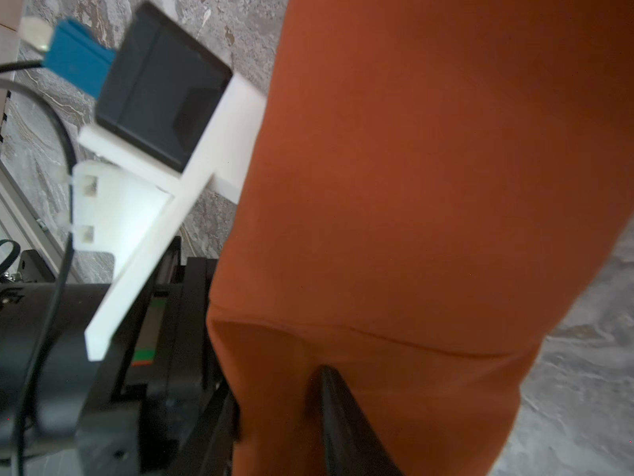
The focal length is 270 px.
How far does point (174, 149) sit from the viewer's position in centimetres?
6.5

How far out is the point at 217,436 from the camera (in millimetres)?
62

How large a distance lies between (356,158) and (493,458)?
5.16 inches

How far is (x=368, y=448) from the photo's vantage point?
2.60 inches

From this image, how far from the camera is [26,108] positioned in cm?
24.6

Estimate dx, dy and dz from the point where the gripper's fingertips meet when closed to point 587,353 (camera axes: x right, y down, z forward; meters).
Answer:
(0.117, -0.007, 0.024)

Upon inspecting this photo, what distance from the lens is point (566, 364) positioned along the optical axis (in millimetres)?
122

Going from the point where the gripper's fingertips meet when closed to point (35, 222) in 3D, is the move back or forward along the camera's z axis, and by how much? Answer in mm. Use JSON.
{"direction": "forward", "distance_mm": 161}

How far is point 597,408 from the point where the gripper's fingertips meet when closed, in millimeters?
124

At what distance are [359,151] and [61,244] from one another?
0.33m

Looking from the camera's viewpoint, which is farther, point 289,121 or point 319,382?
point 319,382

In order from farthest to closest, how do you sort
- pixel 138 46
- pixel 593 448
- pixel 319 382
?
pixel 593 448, pixel 319 382, pixel 138 46

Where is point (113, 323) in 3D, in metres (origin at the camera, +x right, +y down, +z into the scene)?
(-0.060, 0.023, 0.071)

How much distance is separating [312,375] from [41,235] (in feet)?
1.12

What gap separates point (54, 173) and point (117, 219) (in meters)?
0.27

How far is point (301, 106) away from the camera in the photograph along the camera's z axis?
70 mm

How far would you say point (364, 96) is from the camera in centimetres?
7.2

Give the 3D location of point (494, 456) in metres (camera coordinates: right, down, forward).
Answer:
(0.073, 0.085, 0.121)

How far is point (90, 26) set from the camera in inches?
7.91

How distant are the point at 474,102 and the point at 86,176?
0.11 m

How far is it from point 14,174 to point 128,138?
1.199 feet

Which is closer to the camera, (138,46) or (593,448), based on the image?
(138,46)

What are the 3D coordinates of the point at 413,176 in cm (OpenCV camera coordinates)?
(2.7, -1.6, 7.9)

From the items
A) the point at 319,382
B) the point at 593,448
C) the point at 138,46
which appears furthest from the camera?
the point at 593,448

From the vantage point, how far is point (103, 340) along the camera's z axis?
69 mm

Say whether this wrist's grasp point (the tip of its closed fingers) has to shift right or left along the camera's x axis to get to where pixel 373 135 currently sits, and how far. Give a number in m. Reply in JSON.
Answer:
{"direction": "right", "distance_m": 0.026}

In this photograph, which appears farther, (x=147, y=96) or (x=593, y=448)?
(x=593, y=448)
